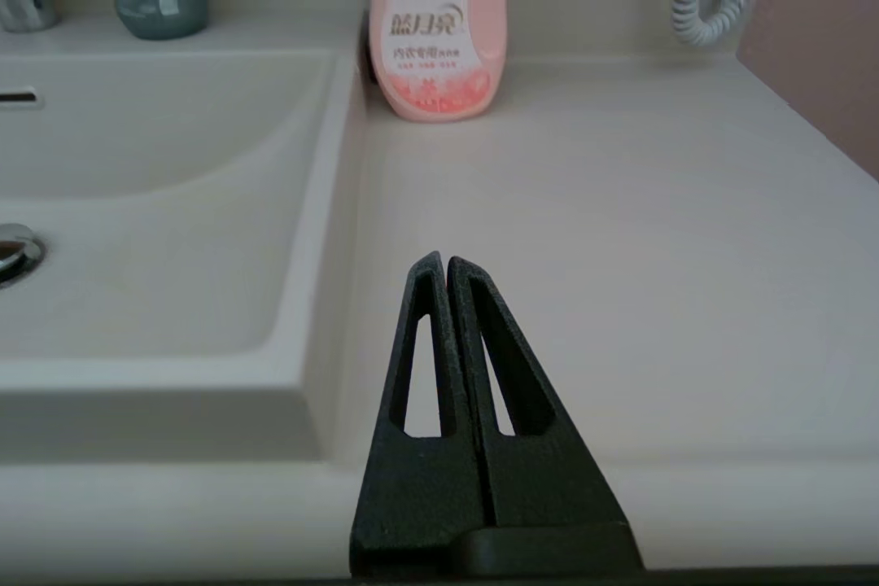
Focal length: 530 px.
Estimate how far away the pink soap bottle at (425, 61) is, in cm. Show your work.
Real size ~ 10.2 cm
Edges: (372, 61), (504, 61)
Size in the image = 504 - 372 = 132 px
Distance from the camera = focal length * real size / size in the image = 530 * 10.2 / 132 = 41.0 cm
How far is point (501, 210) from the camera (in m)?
0.354
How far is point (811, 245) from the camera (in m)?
0.323
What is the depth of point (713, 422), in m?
0.247
